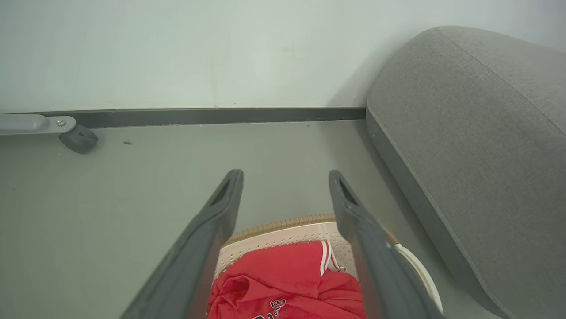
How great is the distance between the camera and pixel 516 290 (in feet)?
0.970

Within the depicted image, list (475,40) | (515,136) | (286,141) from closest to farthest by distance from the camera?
(515,136) < (475,40) < (286,141)

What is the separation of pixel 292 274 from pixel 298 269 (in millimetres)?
12

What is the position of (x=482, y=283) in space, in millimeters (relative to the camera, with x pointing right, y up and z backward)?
(329, -189, -337)

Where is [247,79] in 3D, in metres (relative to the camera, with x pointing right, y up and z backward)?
(-0.082, 0.202, -0.481)

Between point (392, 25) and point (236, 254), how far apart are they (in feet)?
1.781

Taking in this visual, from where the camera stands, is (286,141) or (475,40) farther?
(286,141)

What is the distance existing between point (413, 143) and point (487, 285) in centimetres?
27.3

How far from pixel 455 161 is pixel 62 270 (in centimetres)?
67.5

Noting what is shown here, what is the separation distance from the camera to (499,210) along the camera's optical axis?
310 mm

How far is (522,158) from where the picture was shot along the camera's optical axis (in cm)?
28.6

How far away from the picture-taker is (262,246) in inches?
12.68

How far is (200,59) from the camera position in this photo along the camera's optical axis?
0.415 metres

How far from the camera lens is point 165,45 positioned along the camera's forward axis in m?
0.377

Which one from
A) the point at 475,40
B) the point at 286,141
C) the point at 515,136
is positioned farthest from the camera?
the point at 286,141

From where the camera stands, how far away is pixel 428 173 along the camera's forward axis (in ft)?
1.355

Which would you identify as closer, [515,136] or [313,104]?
[515,136]

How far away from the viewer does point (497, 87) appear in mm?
318

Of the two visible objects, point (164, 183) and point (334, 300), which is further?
point (164, 183)

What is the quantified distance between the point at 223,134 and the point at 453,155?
0.487 meters

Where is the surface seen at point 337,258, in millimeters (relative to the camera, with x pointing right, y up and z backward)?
(94, -154, -373)

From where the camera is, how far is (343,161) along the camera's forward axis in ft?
1.915

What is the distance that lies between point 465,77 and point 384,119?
17.3 cm
